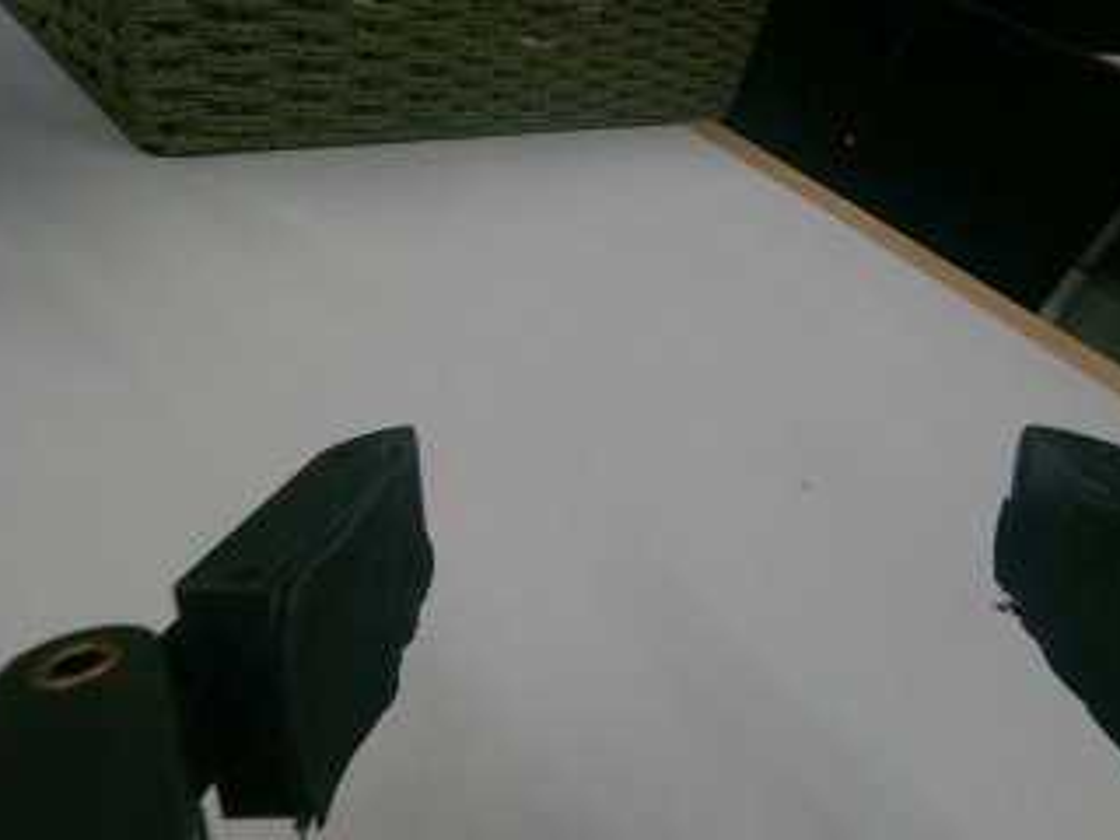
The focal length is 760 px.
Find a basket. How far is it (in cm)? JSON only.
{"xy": [211, 75], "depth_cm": 28.6}
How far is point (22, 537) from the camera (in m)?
0.162
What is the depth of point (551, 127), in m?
0.420
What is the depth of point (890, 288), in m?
0.404
